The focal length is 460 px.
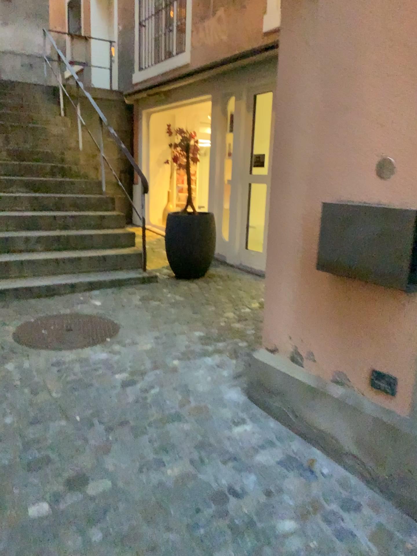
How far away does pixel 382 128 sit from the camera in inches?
67.4

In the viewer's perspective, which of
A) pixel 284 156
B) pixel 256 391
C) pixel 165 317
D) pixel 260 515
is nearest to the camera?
pixel 260 515

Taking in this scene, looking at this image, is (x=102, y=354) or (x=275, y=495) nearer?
(x=275, y=495)

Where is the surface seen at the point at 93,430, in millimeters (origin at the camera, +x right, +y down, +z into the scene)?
(-532, 736, 2154)

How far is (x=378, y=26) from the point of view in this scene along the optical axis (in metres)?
1.69

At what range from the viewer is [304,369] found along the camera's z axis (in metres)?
2.16

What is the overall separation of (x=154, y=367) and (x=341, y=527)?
1.45 meters

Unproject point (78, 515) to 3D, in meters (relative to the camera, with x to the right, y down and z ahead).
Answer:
(-0.46, 0.87, 1.65)

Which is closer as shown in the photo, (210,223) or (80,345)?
(80,345)

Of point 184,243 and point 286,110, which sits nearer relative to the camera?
point 286,110

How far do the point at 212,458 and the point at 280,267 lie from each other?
91 cm

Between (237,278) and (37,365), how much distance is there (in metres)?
2.57

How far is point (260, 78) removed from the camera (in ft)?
15.4

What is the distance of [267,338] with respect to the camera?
7.58 feet

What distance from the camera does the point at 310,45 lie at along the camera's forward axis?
1.96 m

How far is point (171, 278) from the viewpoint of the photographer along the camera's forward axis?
15.7ft

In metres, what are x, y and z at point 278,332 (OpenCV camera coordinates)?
(0.34, 0.30, 2.26)

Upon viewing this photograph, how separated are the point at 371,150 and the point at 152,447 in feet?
5.07

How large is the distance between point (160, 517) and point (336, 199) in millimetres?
1394

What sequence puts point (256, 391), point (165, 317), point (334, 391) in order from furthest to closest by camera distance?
1. point (165, 317)
2. point (256, 391)
3. point (334, 391)

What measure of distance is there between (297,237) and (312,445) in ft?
3.10

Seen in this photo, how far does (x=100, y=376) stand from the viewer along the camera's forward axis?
2684 mm

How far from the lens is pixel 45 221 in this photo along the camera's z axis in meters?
4.93
